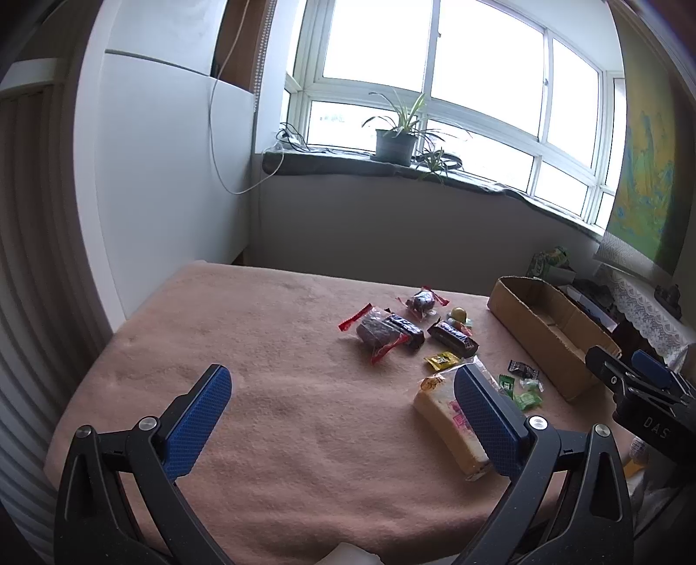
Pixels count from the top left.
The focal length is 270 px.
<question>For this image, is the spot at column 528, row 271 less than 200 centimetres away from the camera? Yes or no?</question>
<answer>yes</answer>
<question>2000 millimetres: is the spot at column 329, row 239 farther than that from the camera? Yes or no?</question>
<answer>no</answer>
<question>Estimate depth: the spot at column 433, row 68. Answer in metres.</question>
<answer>1.141 metres</answer>
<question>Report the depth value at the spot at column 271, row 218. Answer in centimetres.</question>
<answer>86.1 centimetres</answer>
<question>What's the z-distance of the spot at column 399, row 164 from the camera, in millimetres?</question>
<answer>813 millimetres</answer>
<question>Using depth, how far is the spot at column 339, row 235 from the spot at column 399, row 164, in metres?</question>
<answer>0.319 metres</answer>
